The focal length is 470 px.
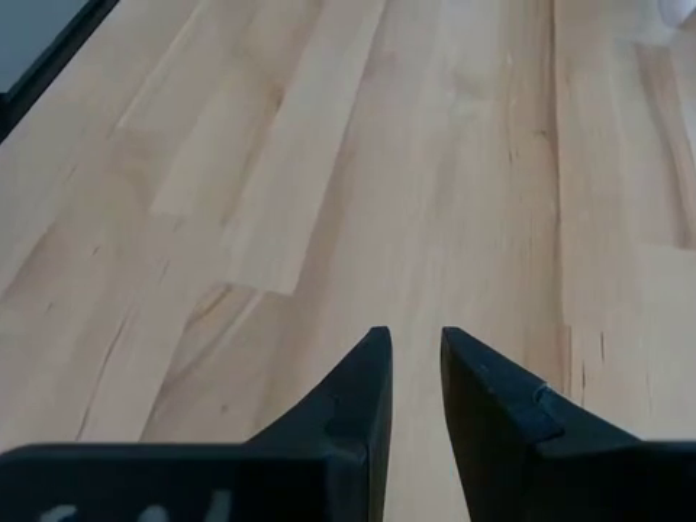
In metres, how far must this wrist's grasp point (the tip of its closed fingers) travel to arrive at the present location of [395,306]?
0.130

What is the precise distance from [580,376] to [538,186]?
11.9 cm

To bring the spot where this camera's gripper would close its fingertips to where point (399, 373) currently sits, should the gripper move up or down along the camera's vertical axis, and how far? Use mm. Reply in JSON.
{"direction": "down", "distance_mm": 34}

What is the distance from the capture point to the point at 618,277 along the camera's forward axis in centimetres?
24.9

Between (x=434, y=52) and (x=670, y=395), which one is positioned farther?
(x=434, y=52)

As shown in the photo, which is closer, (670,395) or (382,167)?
(670,395)

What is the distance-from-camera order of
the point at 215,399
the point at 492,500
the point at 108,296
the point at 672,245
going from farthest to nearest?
1. the point at 672,245
2. the point at 108,296
3. the point at 215,399
4. the point at 492,500

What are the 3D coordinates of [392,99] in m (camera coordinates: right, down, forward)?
(0.031, -0.110, 0.318)

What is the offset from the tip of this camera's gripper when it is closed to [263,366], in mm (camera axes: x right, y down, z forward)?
(-57, 30, 113)

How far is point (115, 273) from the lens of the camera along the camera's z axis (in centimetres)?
24.5

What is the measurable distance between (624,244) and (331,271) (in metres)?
0.170

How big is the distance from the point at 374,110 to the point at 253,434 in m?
0.213

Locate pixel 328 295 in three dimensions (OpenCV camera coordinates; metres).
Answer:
(-0.009, 0.017, 0.241)

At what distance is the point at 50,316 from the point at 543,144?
0.298m

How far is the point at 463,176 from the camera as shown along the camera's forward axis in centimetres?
28.4

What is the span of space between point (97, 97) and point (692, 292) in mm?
377

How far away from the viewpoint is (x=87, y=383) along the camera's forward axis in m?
0.216

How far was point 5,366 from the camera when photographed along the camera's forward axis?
0.219m

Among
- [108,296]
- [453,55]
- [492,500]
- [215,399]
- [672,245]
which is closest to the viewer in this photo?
[492,500]

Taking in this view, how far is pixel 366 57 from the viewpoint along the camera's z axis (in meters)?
0.339

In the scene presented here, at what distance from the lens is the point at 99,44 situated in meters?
0.338

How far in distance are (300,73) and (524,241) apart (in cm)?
19.2

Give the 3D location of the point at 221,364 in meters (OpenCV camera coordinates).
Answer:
(-0.059, 0.048, 0.221)

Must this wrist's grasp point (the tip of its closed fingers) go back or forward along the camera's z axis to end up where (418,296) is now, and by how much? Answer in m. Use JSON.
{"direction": "forward", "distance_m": 0.133}

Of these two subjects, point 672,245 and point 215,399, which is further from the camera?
point 672,245

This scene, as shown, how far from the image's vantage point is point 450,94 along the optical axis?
1.054 ft

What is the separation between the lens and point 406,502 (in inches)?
7.56
